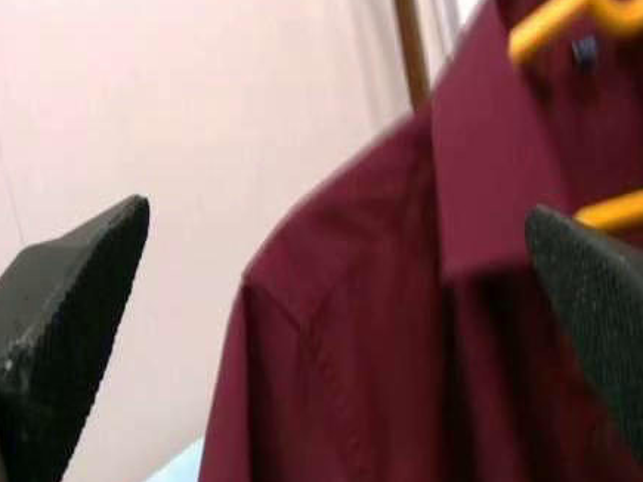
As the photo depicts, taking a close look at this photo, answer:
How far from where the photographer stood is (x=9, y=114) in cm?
55.3

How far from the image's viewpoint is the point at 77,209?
60.5cm

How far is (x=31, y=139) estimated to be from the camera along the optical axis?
0.568 metres

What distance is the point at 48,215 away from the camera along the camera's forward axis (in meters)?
0.578

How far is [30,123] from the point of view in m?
0.567
